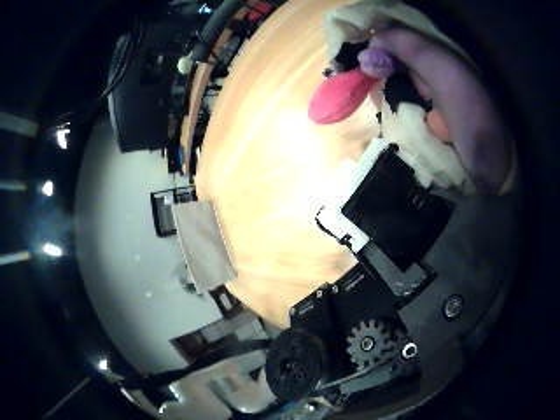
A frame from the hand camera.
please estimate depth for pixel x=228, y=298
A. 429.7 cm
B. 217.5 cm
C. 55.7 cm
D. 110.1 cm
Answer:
B
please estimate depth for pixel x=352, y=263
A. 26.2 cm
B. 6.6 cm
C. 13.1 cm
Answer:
C
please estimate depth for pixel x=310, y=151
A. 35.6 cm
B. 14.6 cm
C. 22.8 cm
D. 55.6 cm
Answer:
B
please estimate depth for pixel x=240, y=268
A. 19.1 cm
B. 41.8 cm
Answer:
B
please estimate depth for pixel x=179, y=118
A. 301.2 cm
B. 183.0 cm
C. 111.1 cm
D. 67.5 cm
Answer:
D
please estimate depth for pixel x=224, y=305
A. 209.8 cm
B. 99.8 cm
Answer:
A
